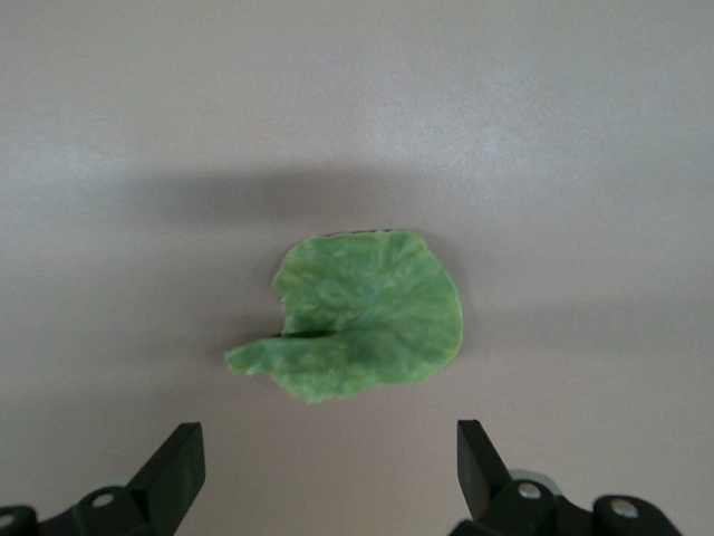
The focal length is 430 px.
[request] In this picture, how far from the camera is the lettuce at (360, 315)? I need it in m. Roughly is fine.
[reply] 0.27 metres.
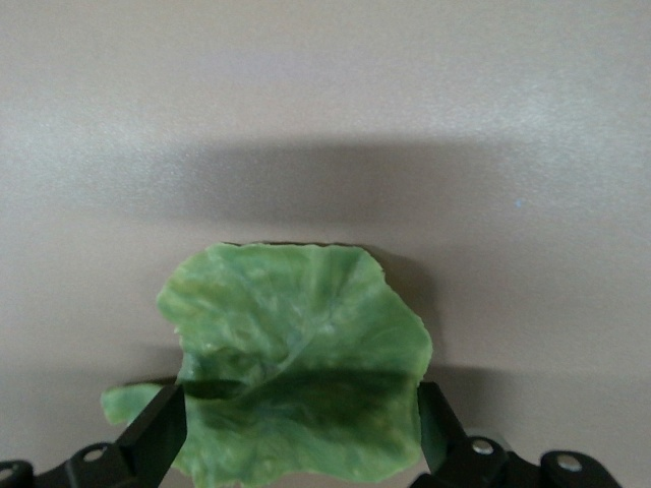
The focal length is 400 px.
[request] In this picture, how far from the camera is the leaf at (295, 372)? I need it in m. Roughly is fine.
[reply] 0.16 metres.
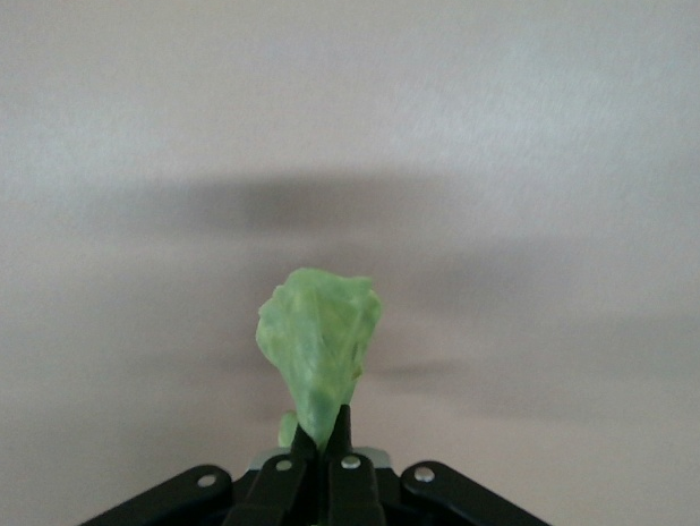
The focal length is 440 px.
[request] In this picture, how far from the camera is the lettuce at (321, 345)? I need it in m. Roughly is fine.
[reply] 0.14 metres.
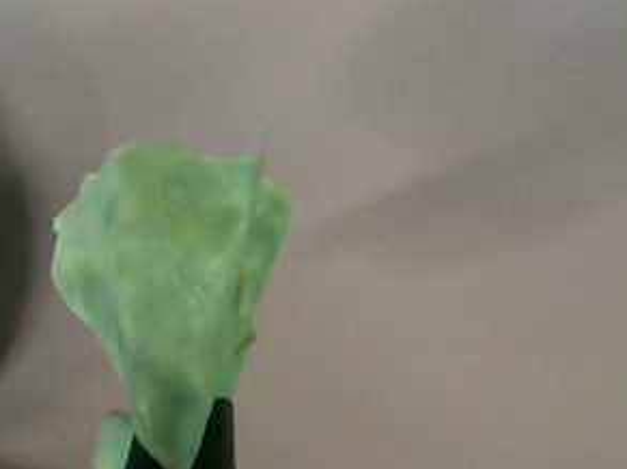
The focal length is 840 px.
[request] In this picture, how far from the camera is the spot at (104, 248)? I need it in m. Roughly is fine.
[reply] 0.15 metres.
